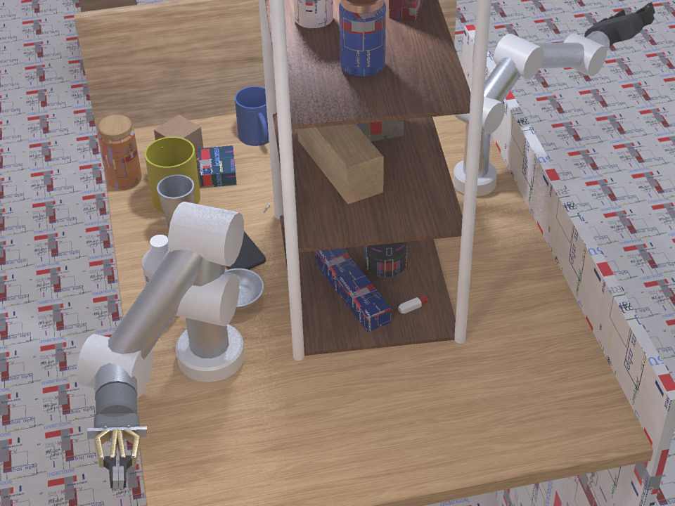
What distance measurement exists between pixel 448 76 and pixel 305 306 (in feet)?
1.704

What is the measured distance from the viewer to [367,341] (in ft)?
6.625

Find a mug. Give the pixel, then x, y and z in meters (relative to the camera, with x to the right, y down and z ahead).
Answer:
(252, 116), at (-0.167, -0.268, 2.373)

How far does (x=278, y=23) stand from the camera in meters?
1.560

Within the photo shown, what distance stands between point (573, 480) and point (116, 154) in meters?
1.050

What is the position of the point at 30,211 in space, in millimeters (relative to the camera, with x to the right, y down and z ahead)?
(-930, -125, 3676)

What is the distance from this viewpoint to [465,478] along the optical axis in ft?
5.974

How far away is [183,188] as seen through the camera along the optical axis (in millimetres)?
2222

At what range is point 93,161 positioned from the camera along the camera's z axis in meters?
3.850

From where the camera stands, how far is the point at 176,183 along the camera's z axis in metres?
2.217

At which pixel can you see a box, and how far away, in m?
[354, 288], 2.059 m

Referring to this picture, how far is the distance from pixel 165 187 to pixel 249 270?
236 millimetres

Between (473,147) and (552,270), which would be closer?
(473,147)

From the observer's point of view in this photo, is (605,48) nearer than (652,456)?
No

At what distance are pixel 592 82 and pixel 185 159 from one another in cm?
218.8

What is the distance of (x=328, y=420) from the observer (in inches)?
75.08

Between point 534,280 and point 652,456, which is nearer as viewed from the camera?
point 652,456

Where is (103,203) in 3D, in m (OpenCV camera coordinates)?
(-0.713, -0.151, 3.698)

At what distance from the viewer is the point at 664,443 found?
6.006ft
